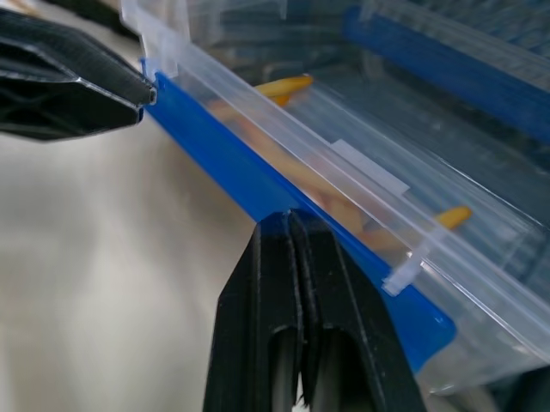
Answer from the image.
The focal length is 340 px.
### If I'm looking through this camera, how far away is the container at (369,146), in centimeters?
Its depth is about 20 cm.

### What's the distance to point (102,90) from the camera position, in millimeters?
It's roughly 89 mm from the lens.

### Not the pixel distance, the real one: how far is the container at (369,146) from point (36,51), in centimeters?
About 17 cm.

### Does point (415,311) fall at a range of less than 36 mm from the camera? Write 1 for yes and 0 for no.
0

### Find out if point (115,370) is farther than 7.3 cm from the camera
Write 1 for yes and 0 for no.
1

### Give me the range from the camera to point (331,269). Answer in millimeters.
66 mm, roughly.

